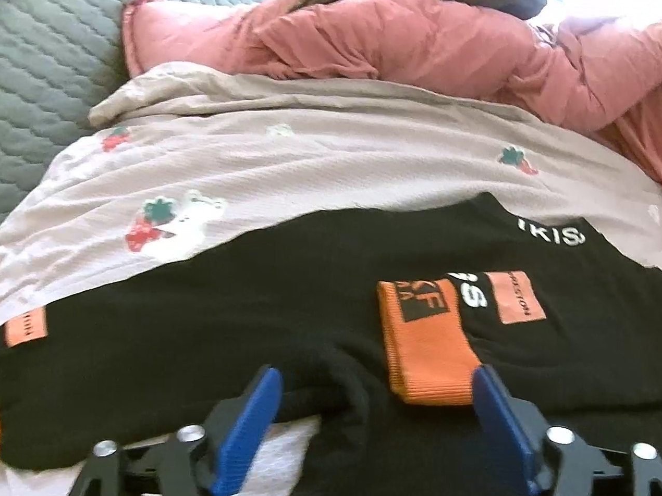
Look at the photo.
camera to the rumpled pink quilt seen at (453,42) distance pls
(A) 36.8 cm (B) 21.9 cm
A

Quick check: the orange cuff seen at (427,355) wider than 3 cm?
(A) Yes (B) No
A

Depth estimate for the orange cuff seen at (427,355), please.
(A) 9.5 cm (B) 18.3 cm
B

